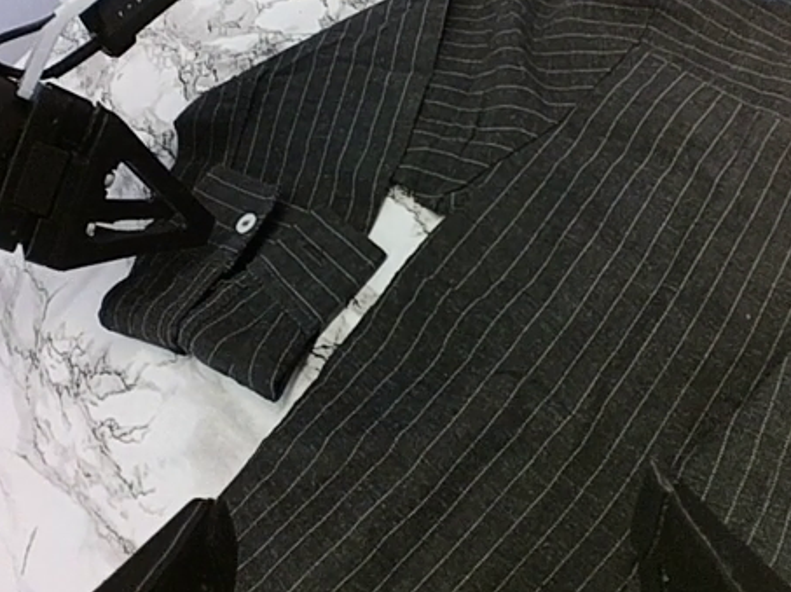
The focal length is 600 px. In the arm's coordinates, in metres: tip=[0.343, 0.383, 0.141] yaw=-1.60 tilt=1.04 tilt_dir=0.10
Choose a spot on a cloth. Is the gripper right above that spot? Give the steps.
Cloth: pixel (683, 172)
Going straight down, the gripper lands at: (493, 551)
Gap right in the picture ≈ 0.099 m
Gap up in the picture ≈ 0.151 m
Picture right, in the arm's axes = (cos(yaw), sin(yaw)) = (cos(-1.60), sin(-1.60)) = (-0.029, -1.000)
Picture up, in the arm's axes = (-sin(yaw), cos(yaw)) = (1.000, -0.029)
Move = gap right * picture right + gap up * picture up = 0.099 * (-0.029, -1.000) + 0.151 * (1.000, -0.029) = (0.148, -0.103) m
Goal = tip + move = (0.343, 0.383) + (0.148, -0.103) = (0.491, 0.280) m
Distance to move = sqrt(0.148^2 + (-0.103)^2) = 0.180 m
Lined up (within 0.02 m)? 0.180 >= 0.02, so no
